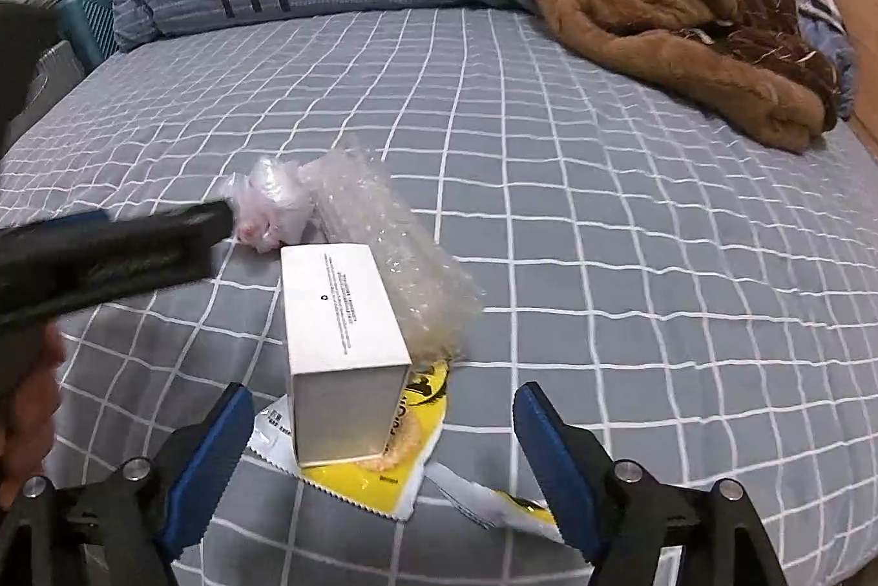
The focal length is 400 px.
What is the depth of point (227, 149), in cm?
35.9
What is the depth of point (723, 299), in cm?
21.6
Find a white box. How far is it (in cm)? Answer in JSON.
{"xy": [342, 338], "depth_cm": 13.3}
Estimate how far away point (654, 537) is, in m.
0.049
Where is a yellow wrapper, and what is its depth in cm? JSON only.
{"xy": [410, 448], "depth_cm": 16.9}
